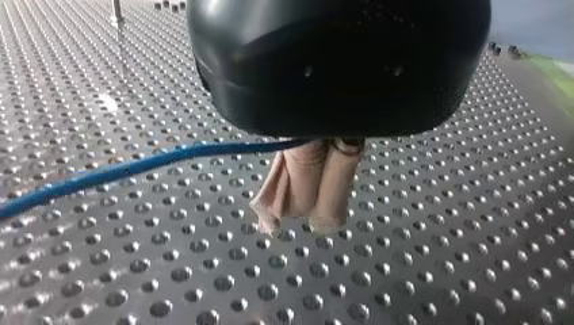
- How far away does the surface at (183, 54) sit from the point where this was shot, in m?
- approximately 0.468 m
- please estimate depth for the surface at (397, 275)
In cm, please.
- approximately 19.8 cm
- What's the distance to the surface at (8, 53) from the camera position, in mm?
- approximately 423 mm
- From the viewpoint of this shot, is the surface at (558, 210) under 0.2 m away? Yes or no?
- no
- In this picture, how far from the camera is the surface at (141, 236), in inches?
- approximately 8.1 in
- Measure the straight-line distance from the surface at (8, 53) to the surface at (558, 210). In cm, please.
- approximately 50.9 cm
